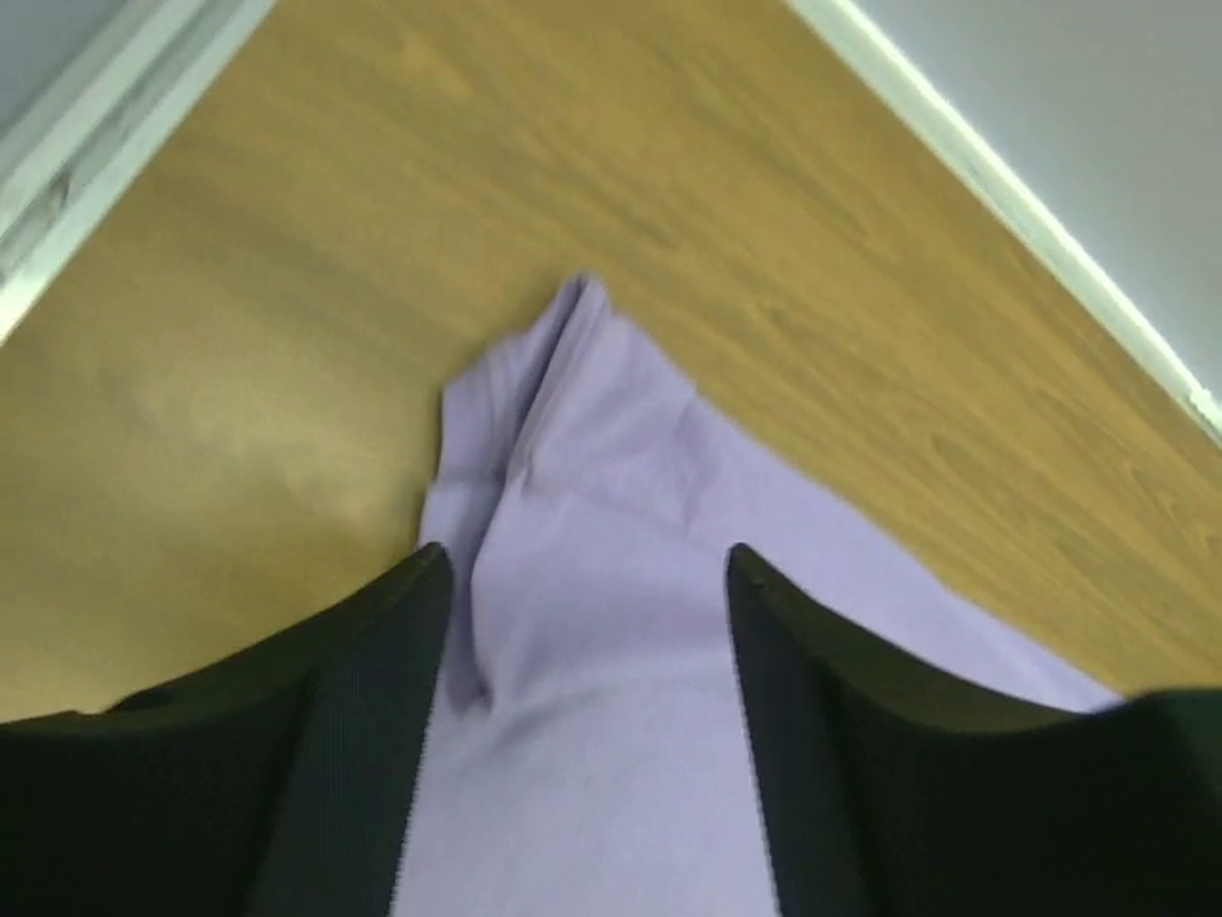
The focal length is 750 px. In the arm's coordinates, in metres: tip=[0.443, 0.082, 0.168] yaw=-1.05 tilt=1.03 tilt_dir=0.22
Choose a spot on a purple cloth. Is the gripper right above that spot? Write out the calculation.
Purple cloth: at (587, 788)
Where the gripper would land: (428, 549)
Error right in the image ≈ 0.064 m
Error up in the image ≈ -0.097 m
Image right, in the arm's axes = (cos(yaw), sin(yaw)) = (cos(-1.05), sin(-1.05)) = (0.498, -0.867)
Image up, in the arm's axes = (-sin(yaw), cos(yaw)) = (0.867, 0.498)
Move = error right × image right + error up × image up = 0.064 × (0.498, -0.867) + (-0.097) × (0.867, 0.498) = (-0.052, -0.104) m
Goal = tip + move = (0.443, 0.082) + (-0.052, -0.104) = (0.391, -0.022) m
Distance to move = √((-0.052)² + (-0.104)²) = 0.116 m
Lined up (within 0.02 m)? 0.116 ≥ 0.02, so no
